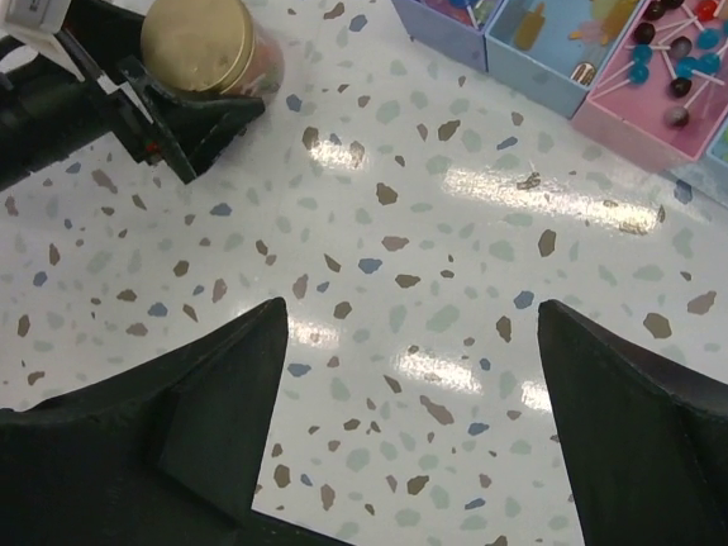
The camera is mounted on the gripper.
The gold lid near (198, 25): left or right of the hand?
Left.
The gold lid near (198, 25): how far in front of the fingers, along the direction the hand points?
~258 mm.
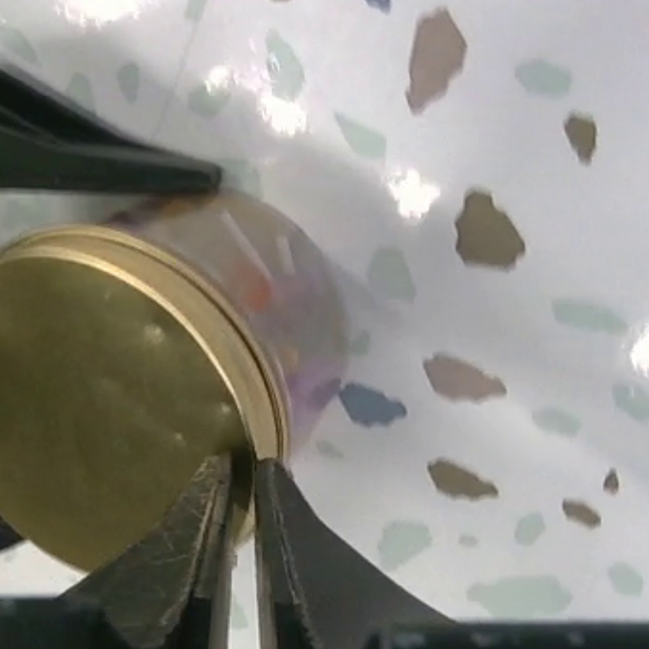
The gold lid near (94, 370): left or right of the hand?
Left.
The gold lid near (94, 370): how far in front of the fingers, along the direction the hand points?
~18 mm.
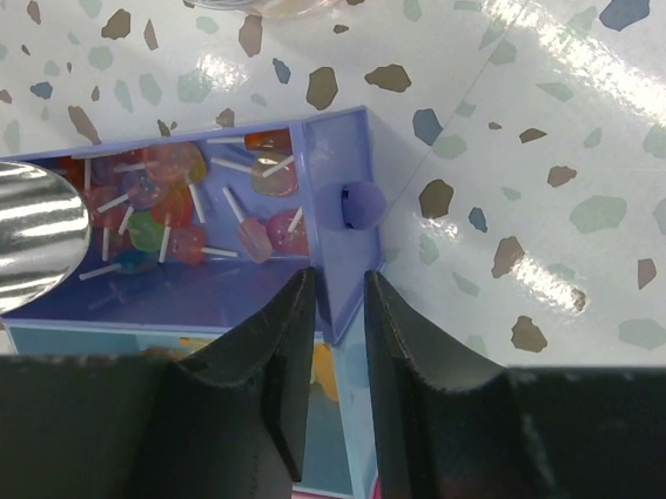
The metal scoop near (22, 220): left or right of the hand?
Left.
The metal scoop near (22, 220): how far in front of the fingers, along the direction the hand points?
~28 mm.
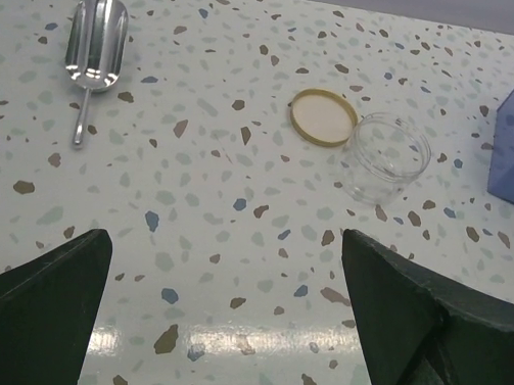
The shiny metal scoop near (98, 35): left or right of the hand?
Left.
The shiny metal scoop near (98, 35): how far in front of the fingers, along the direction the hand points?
~316 mm.
